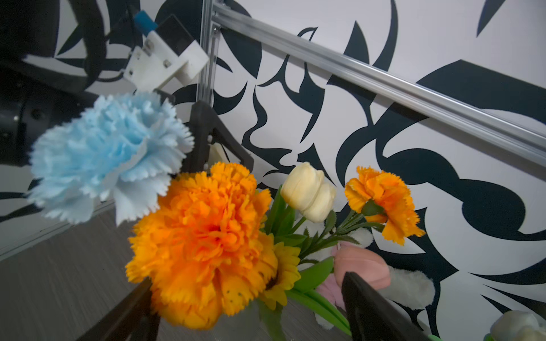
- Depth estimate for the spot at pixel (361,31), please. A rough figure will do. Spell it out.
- thirty-three centimetres
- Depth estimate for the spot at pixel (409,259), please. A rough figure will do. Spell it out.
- forty-two centimetres
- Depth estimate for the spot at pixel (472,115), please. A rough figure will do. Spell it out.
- twenty-seven centimetres
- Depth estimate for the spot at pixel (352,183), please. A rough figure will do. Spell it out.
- eighteen centimetres
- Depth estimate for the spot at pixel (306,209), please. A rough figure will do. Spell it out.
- nineteen centimetres
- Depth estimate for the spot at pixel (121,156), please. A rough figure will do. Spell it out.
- seven centimetres
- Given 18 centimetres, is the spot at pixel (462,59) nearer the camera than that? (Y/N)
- N
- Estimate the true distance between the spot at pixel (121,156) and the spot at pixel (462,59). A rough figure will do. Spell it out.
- forty-three centimetres
